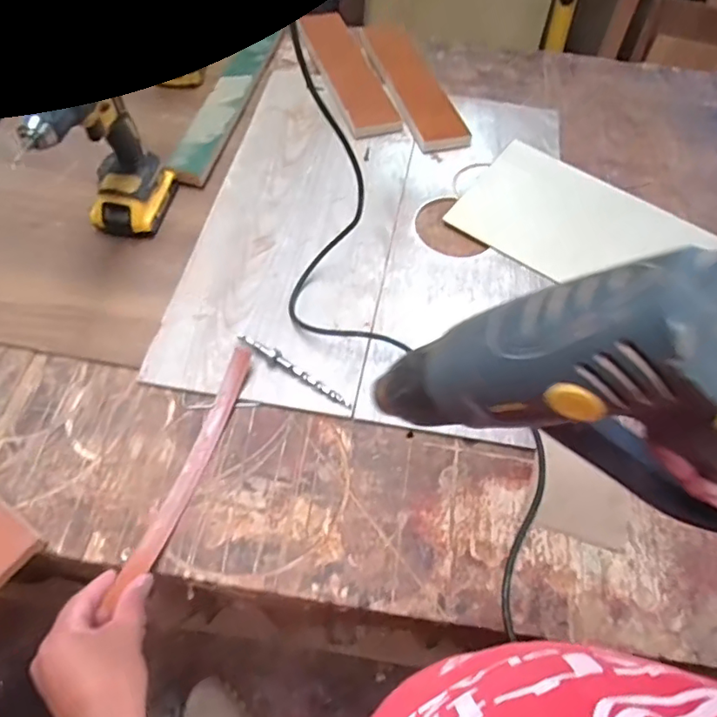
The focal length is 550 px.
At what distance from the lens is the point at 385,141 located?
84.7 cm

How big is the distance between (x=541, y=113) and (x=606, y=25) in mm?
1113

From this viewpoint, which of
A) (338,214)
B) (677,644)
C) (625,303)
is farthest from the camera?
(338,214)

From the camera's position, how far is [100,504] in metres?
0.555

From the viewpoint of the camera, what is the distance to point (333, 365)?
0.637 m

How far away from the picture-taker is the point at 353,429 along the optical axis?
60.2 centimetres

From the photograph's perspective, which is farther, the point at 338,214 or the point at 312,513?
the point at 338,214

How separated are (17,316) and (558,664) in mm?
664

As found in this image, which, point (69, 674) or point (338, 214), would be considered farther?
point (338, 214)

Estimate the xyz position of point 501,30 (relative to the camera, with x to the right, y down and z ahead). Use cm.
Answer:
(44.9, -102.8, 173.1)

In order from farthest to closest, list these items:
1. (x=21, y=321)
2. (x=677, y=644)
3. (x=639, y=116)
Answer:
(x=639, y=116)
(x=21, y=321)
(x=677, y=644)

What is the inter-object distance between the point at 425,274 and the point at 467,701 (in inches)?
20.08

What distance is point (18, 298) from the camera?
2.198 feet

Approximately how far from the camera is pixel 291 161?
816 millimetres

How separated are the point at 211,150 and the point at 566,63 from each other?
0.655 meters

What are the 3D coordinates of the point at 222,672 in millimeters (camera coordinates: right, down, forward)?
(-302, 695, 1223)

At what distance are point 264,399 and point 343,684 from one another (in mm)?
885

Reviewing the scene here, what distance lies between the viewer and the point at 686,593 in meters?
0.531

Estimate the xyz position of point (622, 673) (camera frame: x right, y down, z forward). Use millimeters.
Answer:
(137, 163, 285)

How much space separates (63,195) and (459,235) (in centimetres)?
55.0

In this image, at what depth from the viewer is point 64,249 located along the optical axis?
0.711 meters

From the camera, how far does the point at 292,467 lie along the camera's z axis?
1.902 ft

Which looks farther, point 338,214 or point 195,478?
point 338,214
